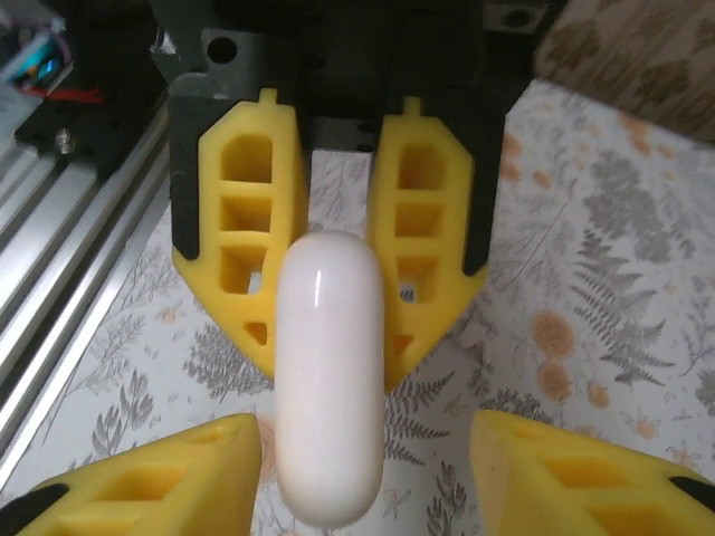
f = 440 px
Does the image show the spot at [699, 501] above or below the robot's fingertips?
below

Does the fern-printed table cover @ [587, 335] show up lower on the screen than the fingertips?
no

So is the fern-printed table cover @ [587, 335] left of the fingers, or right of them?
right

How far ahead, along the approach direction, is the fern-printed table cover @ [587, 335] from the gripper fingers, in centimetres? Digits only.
23.8

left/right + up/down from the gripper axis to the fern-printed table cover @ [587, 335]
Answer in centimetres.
19.3 right, 13.6 down

